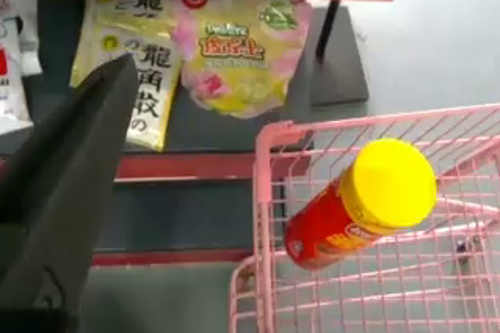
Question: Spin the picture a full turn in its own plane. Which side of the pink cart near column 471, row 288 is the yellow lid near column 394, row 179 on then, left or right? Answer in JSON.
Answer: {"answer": "left"}

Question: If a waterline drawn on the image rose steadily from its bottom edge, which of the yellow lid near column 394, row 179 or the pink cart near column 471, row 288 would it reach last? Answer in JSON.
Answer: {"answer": "the yellow lid"}

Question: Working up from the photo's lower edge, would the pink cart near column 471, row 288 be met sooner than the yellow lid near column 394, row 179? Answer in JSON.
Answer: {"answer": "yes"}

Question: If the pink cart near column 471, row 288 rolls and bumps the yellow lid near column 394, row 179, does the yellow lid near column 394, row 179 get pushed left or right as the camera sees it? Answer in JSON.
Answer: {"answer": "left"}

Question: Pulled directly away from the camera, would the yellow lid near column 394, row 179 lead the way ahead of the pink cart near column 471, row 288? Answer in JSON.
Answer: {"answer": "no"}

